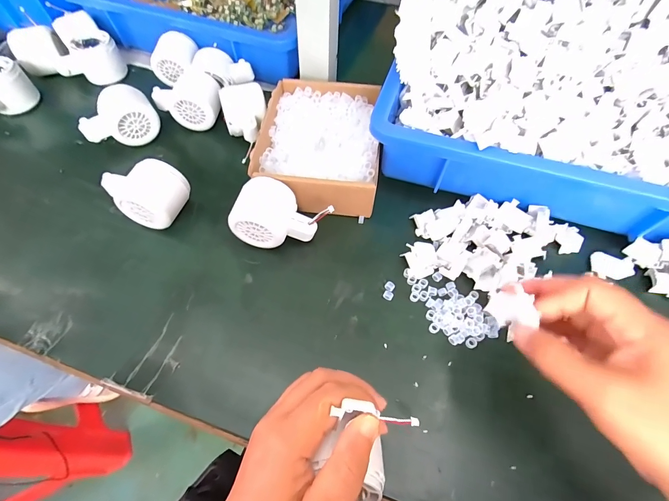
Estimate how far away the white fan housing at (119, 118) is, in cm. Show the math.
Opposite edges: (78, 121), (160, 121)
Real span ≈ 10.2 cm
Apparent span = 160 − 78 = 82 px
Focal length ≈ 340 px
Distance = focal length × real span ÷ apparent span = 340 × 10.2 ÷ 82 = 42.3 cm
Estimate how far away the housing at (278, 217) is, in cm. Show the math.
Opposite edges: (227, 219), (318, 219)
Real span ≈ 9.4 cm
Apparent span = 318 − 227 = 91 px
Distance = focal length × real span ÷ apparent span = 340 × 9.4 ÷ 91 = 35.1 cm
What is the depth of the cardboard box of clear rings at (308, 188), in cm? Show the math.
Opposite edges: (314, 80), (314, 213)
Real span ≈ 15.8 cm
Apparent span = 213 − 80 = 133 px
Distance = focal length × real span ÷ apparent span = 340 × 15.8 ÷ 133 = 40.4 cm
